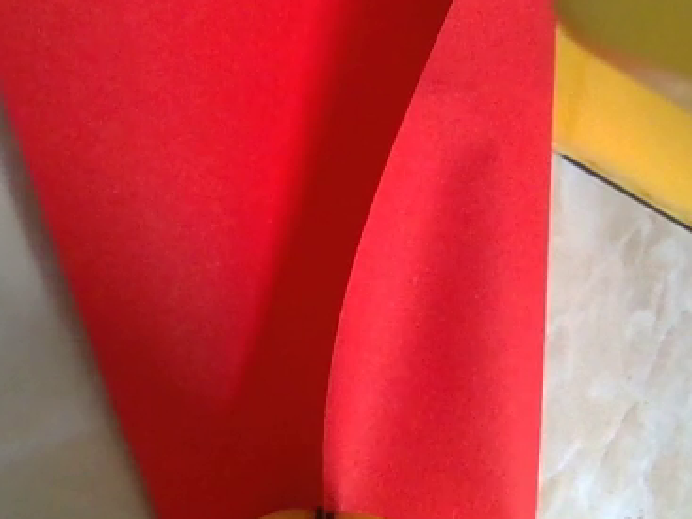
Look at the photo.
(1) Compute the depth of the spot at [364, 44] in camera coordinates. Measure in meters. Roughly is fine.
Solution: 0.09 meters
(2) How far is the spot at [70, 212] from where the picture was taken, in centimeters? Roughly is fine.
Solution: 7 centimeters
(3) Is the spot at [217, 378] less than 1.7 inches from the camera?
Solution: no
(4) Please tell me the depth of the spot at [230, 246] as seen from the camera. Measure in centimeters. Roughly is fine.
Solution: 8 centimeters
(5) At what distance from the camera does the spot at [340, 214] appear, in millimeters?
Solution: 91 millimeters
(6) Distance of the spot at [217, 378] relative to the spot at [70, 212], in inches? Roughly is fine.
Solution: 1 inch
